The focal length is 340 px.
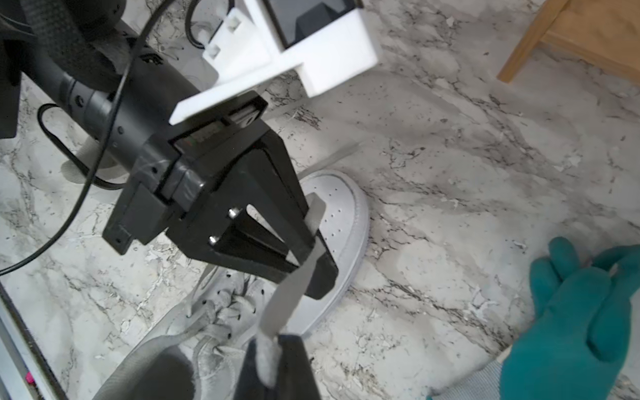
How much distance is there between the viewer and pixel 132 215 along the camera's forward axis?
0.138 metres

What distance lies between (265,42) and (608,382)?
318 millimetres

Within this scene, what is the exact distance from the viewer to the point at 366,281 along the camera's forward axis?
0.344 meters

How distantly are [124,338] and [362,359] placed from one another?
24.1cm

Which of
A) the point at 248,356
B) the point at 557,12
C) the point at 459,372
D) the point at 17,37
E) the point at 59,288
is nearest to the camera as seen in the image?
the point at 248,356

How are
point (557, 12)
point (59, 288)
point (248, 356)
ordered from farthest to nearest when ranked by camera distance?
1. point (59, 288)
2. point (557, 12)
3. point (248, 356)

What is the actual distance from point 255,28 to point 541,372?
1.002 feet

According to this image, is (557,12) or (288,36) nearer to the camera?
(288,36)

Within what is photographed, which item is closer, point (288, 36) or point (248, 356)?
point (248, 356)

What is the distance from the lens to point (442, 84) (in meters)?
0.381

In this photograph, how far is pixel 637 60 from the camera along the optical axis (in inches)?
11.48

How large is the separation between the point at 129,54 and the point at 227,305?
6.76 inches

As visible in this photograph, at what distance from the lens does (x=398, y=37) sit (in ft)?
1.303

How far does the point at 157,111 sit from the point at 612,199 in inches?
15.20

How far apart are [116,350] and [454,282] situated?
1.115 ft

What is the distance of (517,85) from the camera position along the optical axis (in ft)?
1.230

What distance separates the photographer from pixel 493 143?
364mm

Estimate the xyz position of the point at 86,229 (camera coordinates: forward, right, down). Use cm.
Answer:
(37.3, -27.9, 3.3)

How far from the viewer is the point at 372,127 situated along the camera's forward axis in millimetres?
376

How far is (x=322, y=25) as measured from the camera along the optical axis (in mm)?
122

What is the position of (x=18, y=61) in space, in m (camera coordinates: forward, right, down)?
(0.135, -0.141, -0.060)

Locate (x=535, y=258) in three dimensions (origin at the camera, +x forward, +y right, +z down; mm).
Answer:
(341, 184, 45)

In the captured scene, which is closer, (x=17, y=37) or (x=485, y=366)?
(x=17, y=37)
